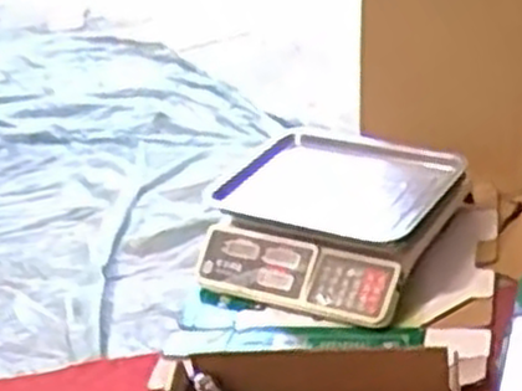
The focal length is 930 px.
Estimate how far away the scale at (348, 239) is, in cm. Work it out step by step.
Edge pixels: (209, 195), (436, 236)
True size ≈ 35.5 cm
Apparent size = √((436 - 209)² + (236 - 195)²) = 231 px
Distance from the camera = focal length · true size / apparent size = 930 · 35.5 / 231 = 142.9 cm
